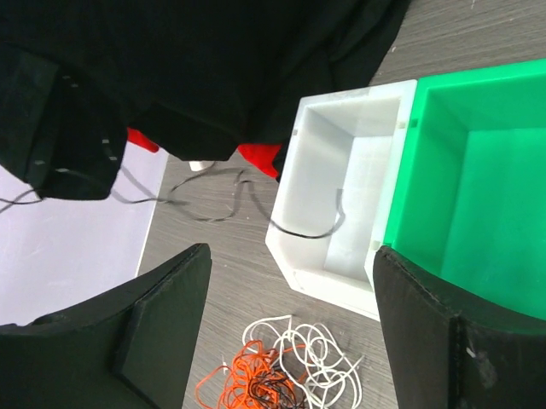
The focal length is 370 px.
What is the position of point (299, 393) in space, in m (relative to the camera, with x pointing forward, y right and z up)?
(0.337, 0.025, -0.175)

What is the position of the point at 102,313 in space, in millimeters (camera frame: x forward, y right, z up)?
(79, -36, -23)

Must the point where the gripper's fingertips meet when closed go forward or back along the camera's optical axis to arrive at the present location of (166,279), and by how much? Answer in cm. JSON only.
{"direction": "back", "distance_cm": 4.3}

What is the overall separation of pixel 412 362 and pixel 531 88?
0.201 metres

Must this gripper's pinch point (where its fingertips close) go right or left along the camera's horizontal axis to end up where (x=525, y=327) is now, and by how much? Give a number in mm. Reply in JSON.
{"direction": "right", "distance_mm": 39}

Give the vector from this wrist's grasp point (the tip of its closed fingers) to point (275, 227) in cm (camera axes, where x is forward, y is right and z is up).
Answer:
(18.7, -0.4, -0.1)

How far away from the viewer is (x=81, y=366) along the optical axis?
0.209ft

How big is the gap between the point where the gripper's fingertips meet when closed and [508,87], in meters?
0.181

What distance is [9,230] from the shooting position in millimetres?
654

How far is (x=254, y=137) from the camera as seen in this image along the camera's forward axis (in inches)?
18.05

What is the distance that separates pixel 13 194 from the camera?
0.652 meters

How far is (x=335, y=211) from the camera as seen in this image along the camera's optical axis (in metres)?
0.381

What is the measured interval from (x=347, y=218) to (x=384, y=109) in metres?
0.118

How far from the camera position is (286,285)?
0.413 meters

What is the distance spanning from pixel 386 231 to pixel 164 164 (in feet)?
1.889

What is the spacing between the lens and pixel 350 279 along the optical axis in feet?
1.053

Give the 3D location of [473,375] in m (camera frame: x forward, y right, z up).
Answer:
(0.064, 0.037, -0.031)

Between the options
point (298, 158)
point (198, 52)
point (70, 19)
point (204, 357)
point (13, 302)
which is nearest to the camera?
point (70, 19)

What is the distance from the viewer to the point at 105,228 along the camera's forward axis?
753 millimetres

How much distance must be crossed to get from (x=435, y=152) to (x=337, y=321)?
186 mm

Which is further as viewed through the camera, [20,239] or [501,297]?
[20,239]

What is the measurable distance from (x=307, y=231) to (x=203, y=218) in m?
0.261

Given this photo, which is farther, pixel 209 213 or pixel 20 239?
pixel 20 239

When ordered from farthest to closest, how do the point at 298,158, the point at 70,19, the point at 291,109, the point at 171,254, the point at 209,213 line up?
the point at 171,254
the point at 209,213
the point at 291,109
the point at 298,158
the point at 70,19

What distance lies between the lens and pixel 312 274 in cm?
33.3

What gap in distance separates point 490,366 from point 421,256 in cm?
21.7
